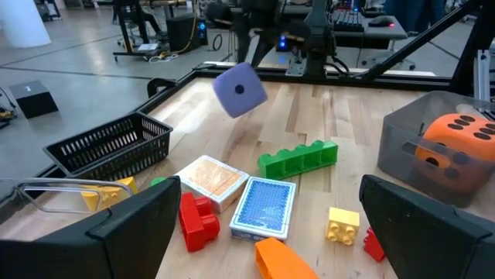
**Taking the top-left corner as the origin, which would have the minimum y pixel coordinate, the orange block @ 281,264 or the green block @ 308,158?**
The green block

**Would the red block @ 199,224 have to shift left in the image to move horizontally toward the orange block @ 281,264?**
No

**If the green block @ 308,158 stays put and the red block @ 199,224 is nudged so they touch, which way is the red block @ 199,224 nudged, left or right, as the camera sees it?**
Right

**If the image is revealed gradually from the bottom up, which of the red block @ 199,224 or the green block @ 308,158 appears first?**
The red block

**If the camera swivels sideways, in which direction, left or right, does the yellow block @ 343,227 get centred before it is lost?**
Right

